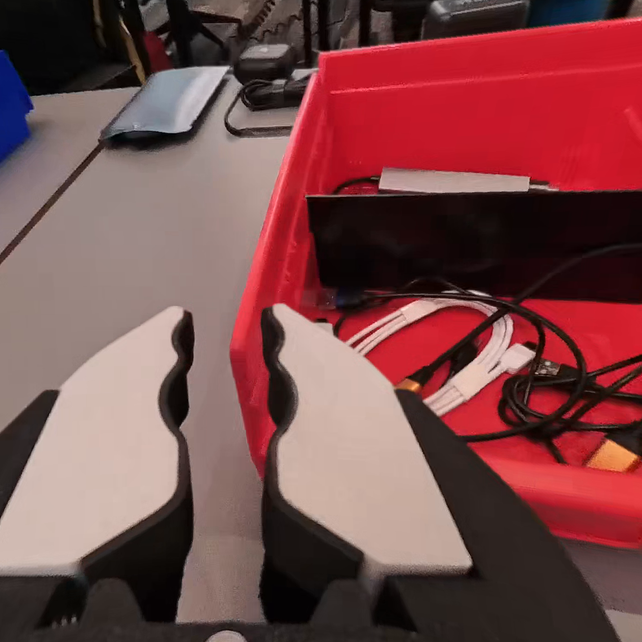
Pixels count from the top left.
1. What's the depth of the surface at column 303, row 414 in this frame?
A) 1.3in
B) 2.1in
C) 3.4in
C)
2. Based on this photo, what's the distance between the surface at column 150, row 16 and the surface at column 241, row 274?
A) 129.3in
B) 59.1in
A)
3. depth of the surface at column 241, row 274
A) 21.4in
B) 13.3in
B)
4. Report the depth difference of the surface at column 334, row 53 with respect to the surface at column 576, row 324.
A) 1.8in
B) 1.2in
A)
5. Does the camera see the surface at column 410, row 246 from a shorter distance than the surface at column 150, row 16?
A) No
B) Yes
B)
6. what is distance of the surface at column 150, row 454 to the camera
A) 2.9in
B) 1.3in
A)
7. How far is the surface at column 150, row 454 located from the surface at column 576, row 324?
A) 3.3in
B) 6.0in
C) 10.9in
C)
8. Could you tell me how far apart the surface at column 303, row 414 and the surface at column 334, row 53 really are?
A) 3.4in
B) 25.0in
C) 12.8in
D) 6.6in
C)
